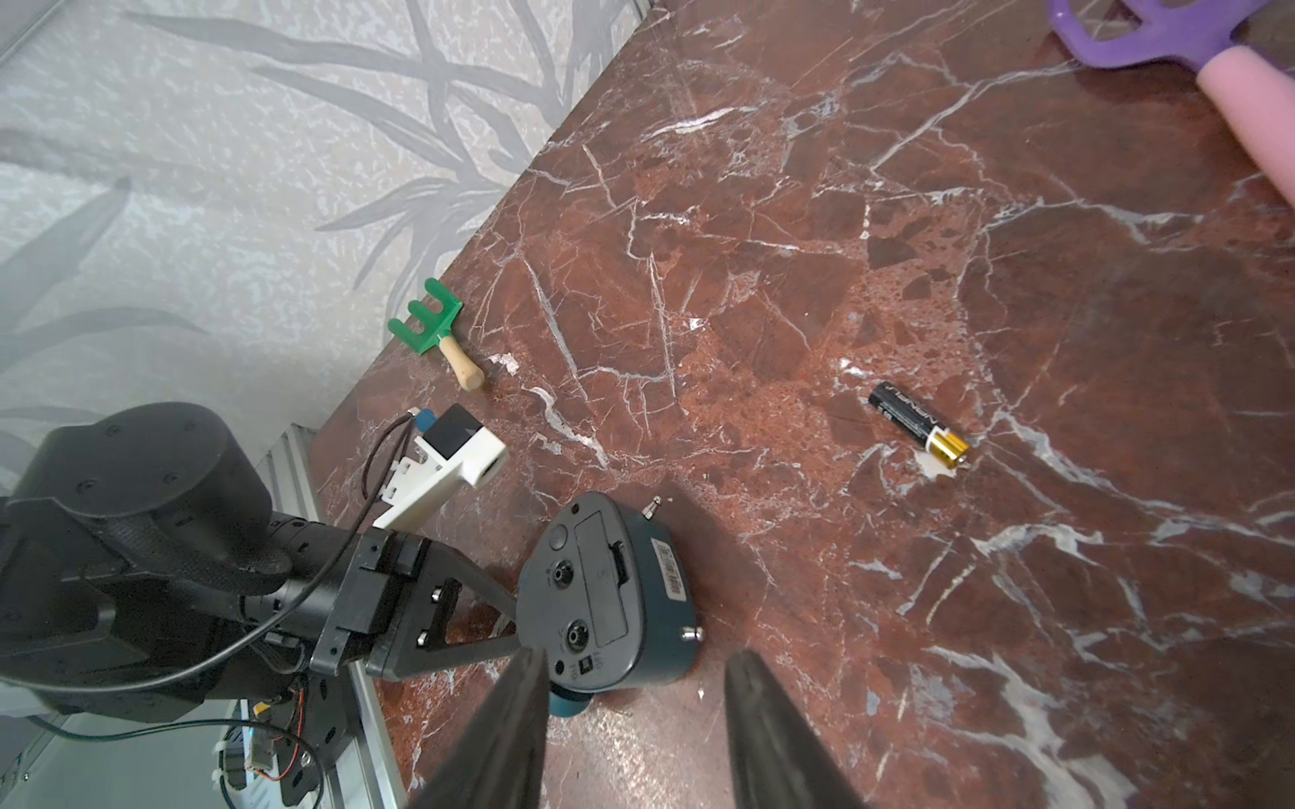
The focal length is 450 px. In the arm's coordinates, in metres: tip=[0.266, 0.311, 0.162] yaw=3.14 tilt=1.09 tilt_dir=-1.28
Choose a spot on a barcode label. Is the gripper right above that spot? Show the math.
Barcode label: at (668, 563)
Going straight down, the gripper lands at: (797, 689)
Error right in the image ≈ -0.048 m
Error up in the image ≈ 0.051 m
Image right, in the arm's axes = (cos(yaw), sin(yaw)) = (cos(3.14), sin(3.14)) = (-1.000, 0.002)
Image up, in the arm's axes = (-sin(yaw), cos(yaw)) = (-0.002, -1.000)
Move = error right × image right + error up × image up = -0.048 × (-1.000, 0.002) + 0.051 × (-0.002, -1.000) = (0.048, -0.051) m
Target = tip + move = (0.266, 0.311) + (0.048, -0.051) = (0.314, 0.260) m
Length of the move = √(0.048² + (-0.051)²) = 0.070 m
Lined up (within 0.02 m)? 0.070 ≥ 0.02, so no
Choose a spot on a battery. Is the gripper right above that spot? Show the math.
Battery: at (897, 406)
Going straight down, the gripper lands at: (797, 689)
Error right in the image ≈ 0.072 m
Error up in the image ≈ 0.114 m
Image right, in the arm's axes = (cos(yaw), sin(yaw)) = (cos(3.14), sin(3.14)) = (-1.000, 0.002)
Image up, in the arm's axes = (-sin(yaw), cos(yaw)) = (-0.002, -1.000)
Move = error right × image right + error up × image up = 0.072 × (-1.000, 0.002) + 0.114 × (-0.002, -1.000) = (-0.072, -0.114) m
Target = tip + move = (0.266, 0.311) + (-0.072, -0.114) = (0.194, 0.197) m
Length of the move = √((-0.072)² + (-0.114)²) = 0.135 m
Lined up (within 0.02 m)? 0.135 ≥ 0.02, so no
